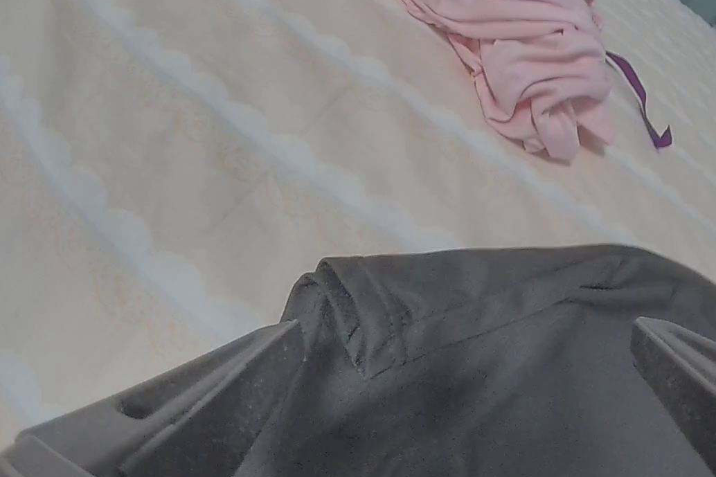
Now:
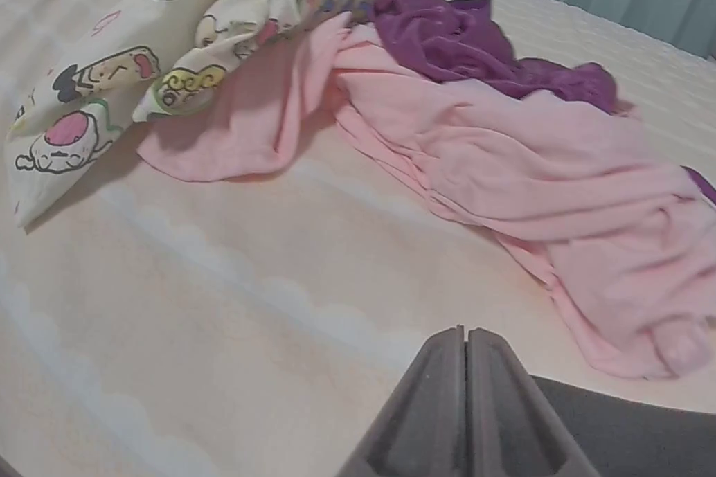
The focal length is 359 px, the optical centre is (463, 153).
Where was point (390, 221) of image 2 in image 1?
[378, 7]
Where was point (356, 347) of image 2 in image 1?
[337, 57]
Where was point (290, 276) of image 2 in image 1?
[304, 15]
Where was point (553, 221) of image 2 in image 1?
[487, 24]
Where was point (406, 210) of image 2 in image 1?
[391, 5]
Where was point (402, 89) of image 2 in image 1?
out of view
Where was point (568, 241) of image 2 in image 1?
[493, 41]
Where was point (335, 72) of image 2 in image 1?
out of view
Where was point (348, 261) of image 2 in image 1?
[344, 18]
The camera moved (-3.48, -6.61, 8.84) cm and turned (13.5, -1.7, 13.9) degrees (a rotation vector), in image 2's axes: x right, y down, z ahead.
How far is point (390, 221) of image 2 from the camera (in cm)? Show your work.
In image 1: (378, 7)
Lens distortion: too large to triangulate
Depth by eye ≈ 18.8 cm
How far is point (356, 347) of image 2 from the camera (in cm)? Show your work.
In image 1: (337, 57)
Lens distortion: too large to triangulate
Depth by eye ≈ 13.0 cm
